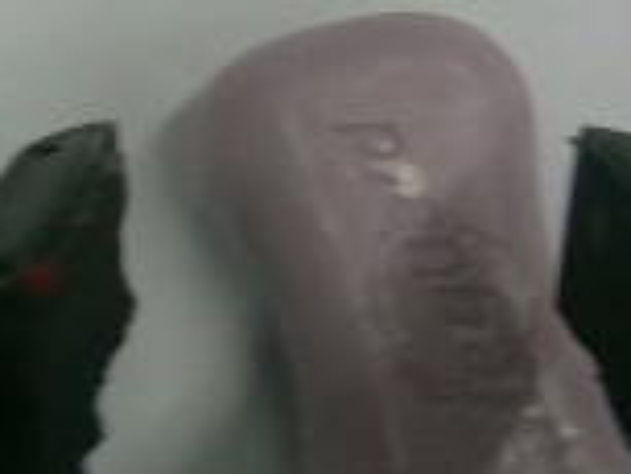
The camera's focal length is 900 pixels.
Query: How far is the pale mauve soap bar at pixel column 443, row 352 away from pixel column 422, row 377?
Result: 0.4 cm or so.
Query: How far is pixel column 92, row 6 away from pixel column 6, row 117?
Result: 2.5 cm or so.
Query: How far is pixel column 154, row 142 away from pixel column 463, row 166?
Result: 6.1 cm or so.
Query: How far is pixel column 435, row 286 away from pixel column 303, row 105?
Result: 2.8 cm or so.
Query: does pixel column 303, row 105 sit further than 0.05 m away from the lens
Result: Yes
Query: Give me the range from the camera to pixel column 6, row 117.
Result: Estimated at 14.9 cm.
